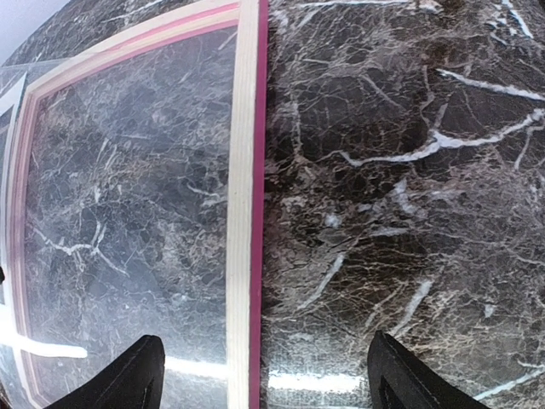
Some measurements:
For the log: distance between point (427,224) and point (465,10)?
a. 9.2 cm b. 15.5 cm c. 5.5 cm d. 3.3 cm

b

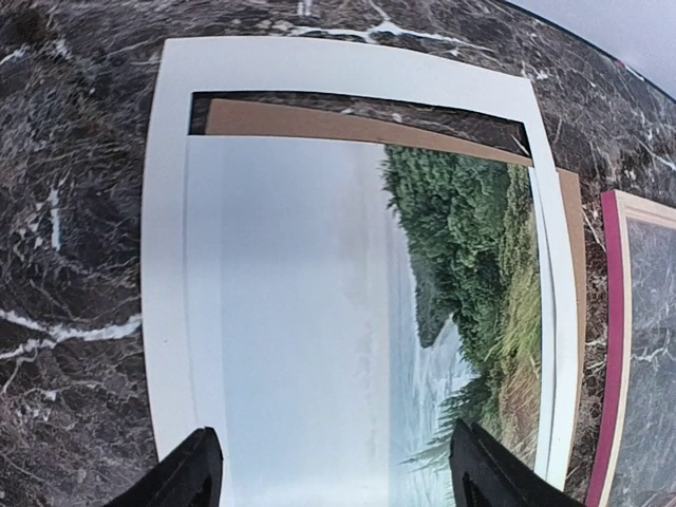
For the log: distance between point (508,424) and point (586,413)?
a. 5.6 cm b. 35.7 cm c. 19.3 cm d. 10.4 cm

d

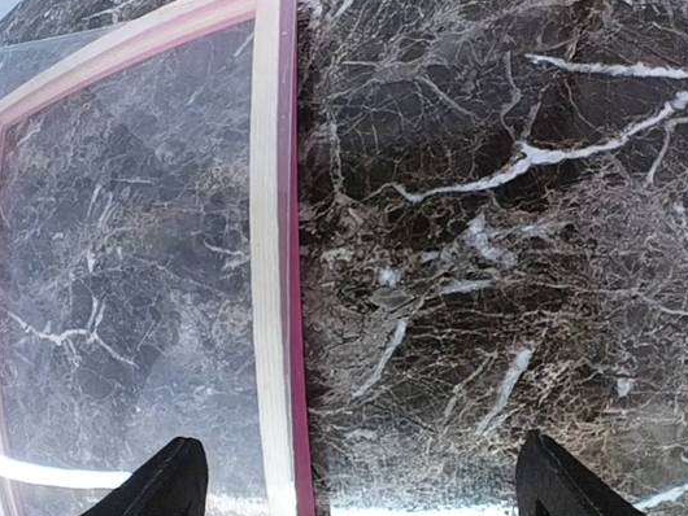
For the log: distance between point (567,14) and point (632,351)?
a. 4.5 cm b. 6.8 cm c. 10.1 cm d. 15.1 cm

d

